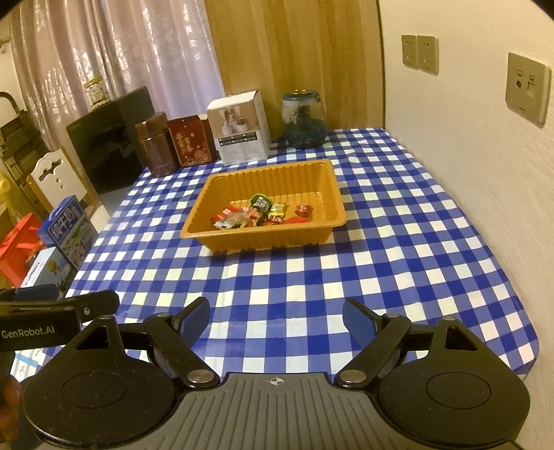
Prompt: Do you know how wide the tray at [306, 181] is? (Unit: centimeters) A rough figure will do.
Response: approx. 27 cm

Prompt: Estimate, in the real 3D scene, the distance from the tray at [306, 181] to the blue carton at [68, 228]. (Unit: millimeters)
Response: approx. 947 mm

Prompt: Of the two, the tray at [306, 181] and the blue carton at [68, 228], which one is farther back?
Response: the blue carton

